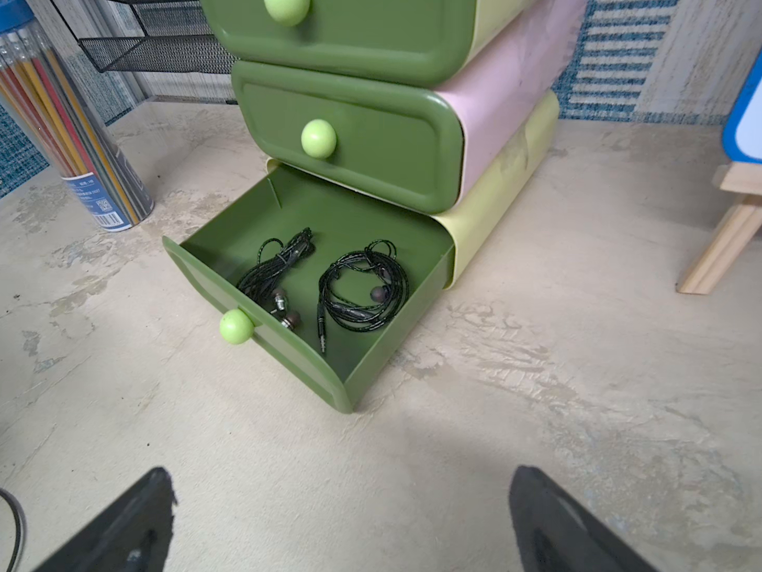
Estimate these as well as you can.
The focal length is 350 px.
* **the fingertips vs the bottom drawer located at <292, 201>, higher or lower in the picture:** Lower.
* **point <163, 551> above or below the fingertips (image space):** Below.
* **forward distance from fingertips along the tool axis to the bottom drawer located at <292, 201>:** 12.5 in.
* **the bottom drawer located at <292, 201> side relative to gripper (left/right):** Left.
